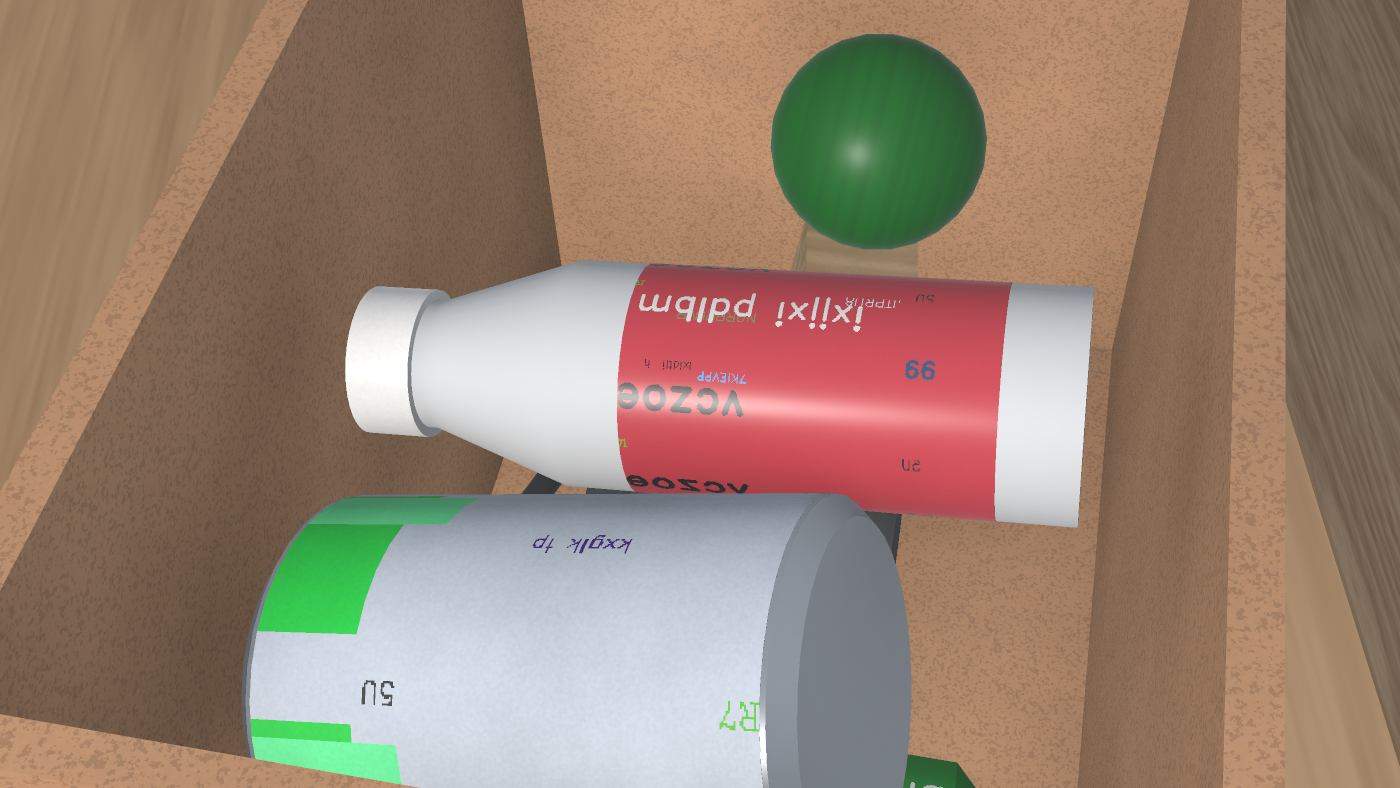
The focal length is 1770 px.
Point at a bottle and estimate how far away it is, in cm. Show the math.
Pixel: (748, 383)
Edges: (346, 354), (1085, 407)
Size in the image = √((1085 − 346)² + (407 − 354)²) = 741 px
Physical size ≈ 14.2 cm
Distance = focal length × physical size / size in the image = 1770 × 14.2 / 741 = 33.9 cm
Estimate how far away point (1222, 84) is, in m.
0.36
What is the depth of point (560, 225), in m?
0.58
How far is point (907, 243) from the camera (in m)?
0.47
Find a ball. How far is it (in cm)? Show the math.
Pixel: (878, 141)
Edges: (771, 142), (986, 142)
Size in the image = 986 − 771 = 215 px
Physical size ≈ 5.5 cm
Distance = focal length × physical size / size in the image = 1770 × 5.5 / 215 = 45.3 cm
